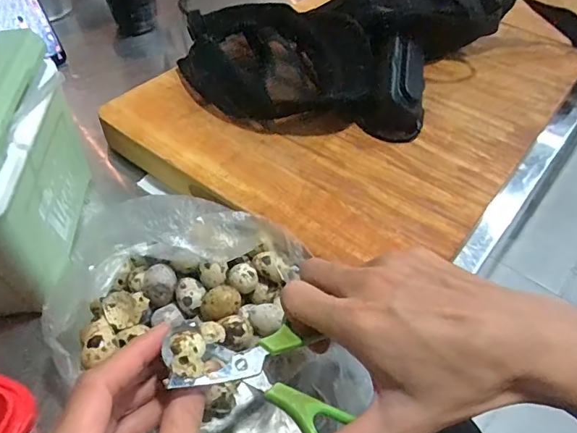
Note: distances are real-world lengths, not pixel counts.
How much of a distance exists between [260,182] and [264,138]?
63mm

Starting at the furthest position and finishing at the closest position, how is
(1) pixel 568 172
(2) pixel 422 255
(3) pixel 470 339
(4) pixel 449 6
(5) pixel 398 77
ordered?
(1) pixel 568 172, (4) pixel 449 6, (5) pixel 398 77, (2) pixel 422 255, (3) pixel 470 339

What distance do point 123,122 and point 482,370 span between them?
40.0 cm

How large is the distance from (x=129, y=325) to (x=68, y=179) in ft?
0.499

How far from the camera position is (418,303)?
255 mm

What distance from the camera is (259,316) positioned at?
1.093 ft

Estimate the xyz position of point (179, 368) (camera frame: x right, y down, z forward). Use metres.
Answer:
(-0.056, 0.077, 0.236)

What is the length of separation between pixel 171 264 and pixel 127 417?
131 millimetres

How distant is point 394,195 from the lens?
0.420 metres

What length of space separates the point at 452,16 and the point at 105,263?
1.487 feet

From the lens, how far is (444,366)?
9.46 inches

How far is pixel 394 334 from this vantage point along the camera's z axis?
24.9cm

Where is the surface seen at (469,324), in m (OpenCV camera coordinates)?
(0.095, 0.057, 0.243)

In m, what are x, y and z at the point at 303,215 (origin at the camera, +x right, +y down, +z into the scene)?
(0.013, -0.001, 0.397)

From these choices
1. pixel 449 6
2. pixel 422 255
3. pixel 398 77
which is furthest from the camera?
pixel 449 6

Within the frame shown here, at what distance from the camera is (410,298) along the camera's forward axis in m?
0.258

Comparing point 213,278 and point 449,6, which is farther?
point 449,6

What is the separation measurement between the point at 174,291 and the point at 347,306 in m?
0.151

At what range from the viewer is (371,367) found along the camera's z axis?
0.256m

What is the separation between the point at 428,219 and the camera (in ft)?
1.309

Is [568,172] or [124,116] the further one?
[568,172]

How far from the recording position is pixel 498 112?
19.92 inches

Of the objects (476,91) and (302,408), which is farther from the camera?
(476,91)
